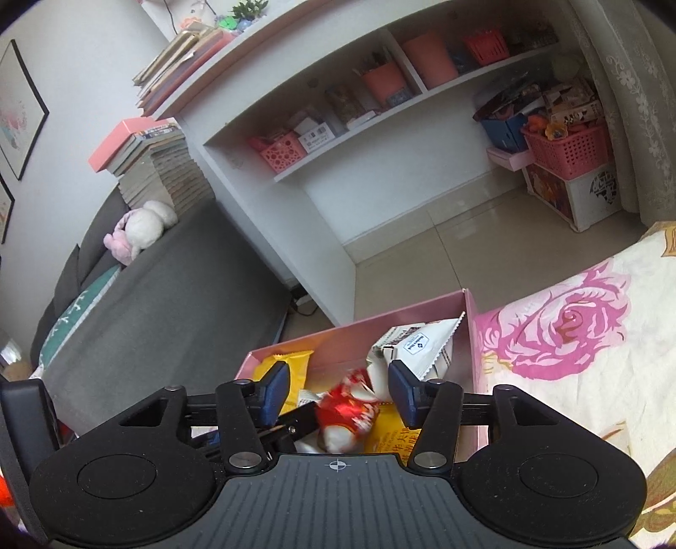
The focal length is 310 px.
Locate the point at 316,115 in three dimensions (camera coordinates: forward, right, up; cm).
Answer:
(78.0, -6.2, 49.0)

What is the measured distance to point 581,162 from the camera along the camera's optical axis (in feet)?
1.708

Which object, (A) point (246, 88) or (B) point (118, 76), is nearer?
(A) point (246, 88)

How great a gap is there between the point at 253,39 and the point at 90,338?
62.2 centimetres

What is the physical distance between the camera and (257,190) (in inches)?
28.45

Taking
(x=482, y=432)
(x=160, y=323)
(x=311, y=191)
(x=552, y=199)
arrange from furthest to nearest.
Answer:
(x=311, y=191), (x=552, y=199), (x=160, y=323), (x=482, y=432)

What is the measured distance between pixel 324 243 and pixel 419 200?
1.219ft

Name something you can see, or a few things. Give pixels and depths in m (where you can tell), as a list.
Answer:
- red packet (347, 416): 0.193 m
- rose-patterned cloth (571, 338): 0.185 m
- box (380, 327)
- white triangular packet (423, 346): 0.201 m

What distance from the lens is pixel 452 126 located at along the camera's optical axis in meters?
0.869

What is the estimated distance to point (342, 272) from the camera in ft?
3.374

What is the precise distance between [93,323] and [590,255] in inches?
43.02

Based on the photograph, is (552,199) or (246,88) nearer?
(246,88)

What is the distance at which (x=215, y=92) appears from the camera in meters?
0.505

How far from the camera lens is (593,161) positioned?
510 mm

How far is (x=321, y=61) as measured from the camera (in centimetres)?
47.6

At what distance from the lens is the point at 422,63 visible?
630 millimetres

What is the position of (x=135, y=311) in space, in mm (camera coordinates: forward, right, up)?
(572, -433, -41)

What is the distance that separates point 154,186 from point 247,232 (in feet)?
1.284
